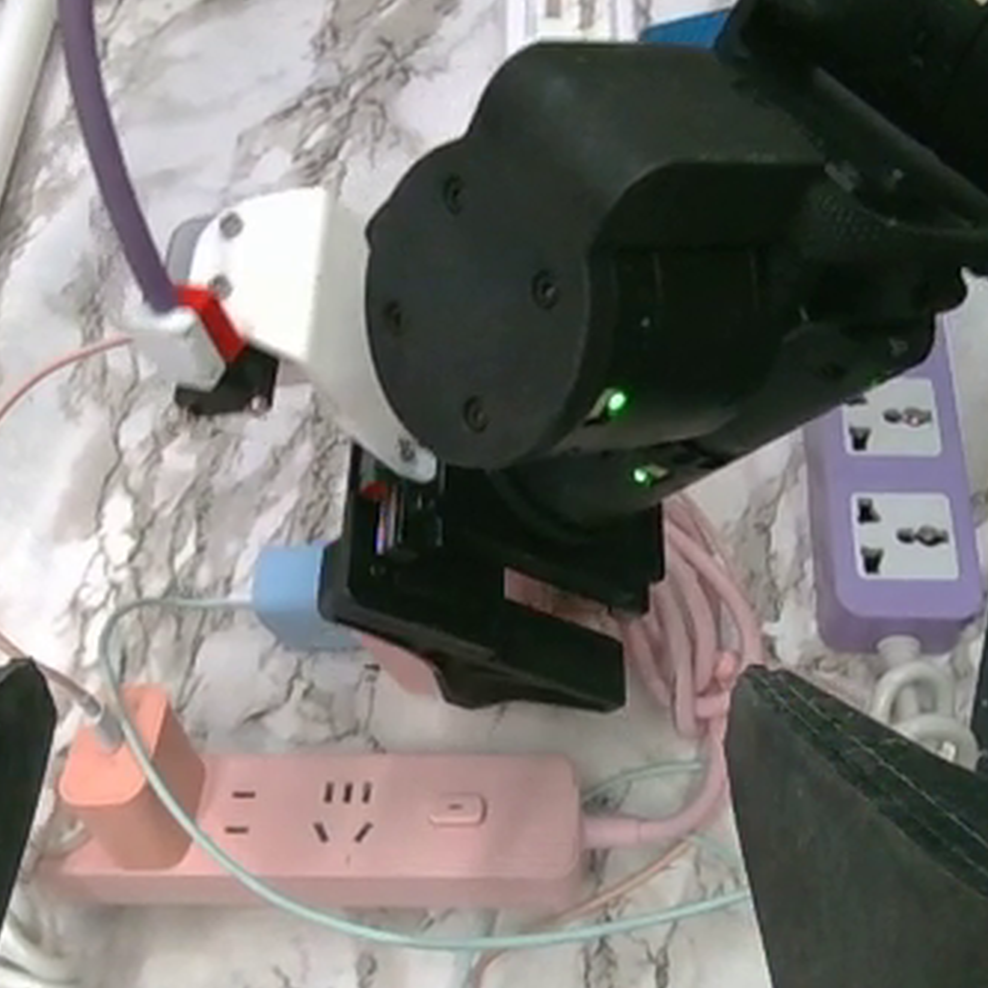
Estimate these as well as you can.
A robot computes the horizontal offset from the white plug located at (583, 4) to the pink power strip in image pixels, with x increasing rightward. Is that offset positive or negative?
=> Negative
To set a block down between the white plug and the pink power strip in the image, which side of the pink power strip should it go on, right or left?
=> Right
